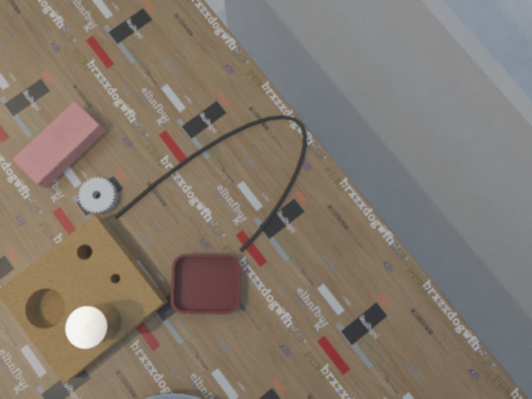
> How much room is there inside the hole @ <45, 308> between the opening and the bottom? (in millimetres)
~22 mm
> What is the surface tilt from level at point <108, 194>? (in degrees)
~1 deg
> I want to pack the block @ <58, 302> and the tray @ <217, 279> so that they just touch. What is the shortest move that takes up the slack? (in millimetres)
~6 mm
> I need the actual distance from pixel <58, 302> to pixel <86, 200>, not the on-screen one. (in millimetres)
~126 mm
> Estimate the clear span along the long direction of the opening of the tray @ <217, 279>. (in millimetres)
~76 mm
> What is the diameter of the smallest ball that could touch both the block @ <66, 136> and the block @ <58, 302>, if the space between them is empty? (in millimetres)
~76 mm
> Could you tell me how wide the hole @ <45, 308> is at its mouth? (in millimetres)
~46 mm
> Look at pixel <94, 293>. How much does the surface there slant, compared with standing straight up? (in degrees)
~90 deg
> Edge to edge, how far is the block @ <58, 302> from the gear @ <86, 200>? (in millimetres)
~5 mm
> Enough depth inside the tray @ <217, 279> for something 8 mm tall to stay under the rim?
yes
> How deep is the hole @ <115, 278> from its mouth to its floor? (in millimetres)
~22 mm
